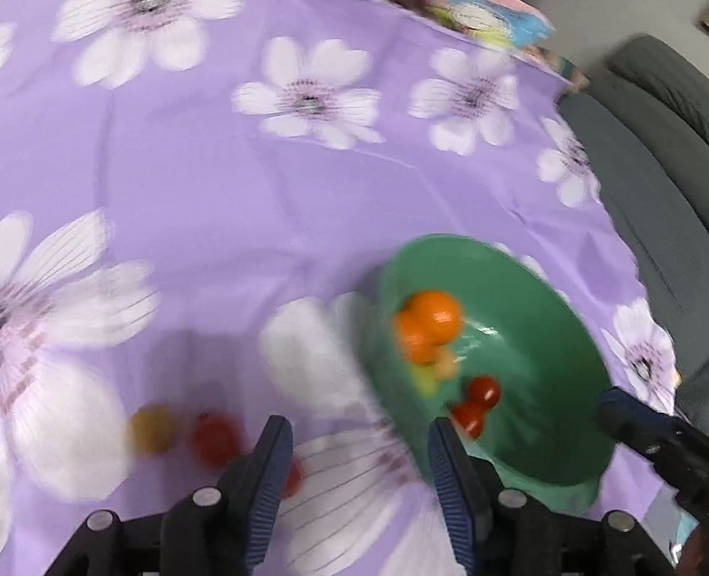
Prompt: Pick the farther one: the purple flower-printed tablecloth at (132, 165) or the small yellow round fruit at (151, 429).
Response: the purple flower-printed tablecloth

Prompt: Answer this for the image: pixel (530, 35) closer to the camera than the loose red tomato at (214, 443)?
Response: nope

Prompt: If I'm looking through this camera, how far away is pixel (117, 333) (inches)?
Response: 6.9 inches

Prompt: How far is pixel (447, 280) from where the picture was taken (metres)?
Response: 0.302 metres

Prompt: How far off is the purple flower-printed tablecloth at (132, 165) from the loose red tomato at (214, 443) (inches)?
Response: 10.7 inches

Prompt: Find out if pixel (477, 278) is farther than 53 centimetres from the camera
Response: nope

